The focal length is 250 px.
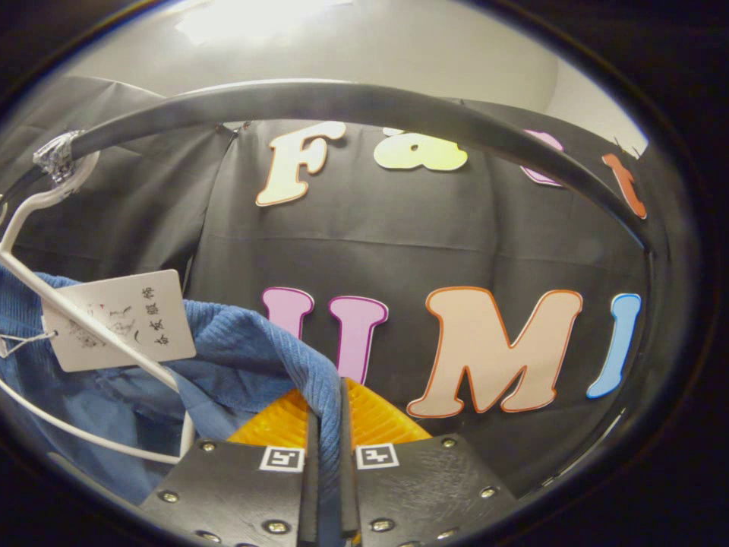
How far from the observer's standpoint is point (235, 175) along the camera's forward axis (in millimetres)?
704

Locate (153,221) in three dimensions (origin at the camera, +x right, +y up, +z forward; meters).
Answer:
(-0.617, 0.188, 0.502)

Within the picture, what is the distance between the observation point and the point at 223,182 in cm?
71.2

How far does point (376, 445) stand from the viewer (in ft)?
0.22

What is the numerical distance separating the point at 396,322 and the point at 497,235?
0.953 feet

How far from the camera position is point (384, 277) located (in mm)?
483

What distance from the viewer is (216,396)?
121mm

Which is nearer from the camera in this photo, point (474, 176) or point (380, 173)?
point (474, 176)

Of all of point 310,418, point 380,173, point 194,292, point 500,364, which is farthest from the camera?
point 194,292

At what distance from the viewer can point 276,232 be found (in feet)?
1.91

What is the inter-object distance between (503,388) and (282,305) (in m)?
0.53

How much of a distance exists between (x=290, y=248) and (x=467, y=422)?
24.01 inches

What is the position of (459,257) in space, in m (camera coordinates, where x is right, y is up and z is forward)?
(0.190, 0.037, 0.455)

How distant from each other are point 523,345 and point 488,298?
137 mm

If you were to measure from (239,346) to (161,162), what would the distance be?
83.6 centimetres

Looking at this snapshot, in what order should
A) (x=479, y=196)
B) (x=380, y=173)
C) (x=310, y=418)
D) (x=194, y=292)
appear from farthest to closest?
(x=194, y=292), (x=380, y=173), (x=479, y=196), (x=310, y=418)

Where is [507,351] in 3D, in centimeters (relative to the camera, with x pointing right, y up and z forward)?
(28.4, -16.3, 38.6)

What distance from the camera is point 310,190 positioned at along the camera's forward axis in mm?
591

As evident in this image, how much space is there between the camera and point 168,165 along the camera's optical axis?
0.53 m

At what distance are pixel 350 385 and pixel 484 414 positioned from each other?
0.45 metres

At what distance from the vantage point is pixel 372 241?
20.02 inches

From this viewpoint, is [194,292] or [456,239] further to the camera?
[194,292]

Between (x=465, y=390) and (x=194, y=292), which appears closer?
(x=465, y=390)
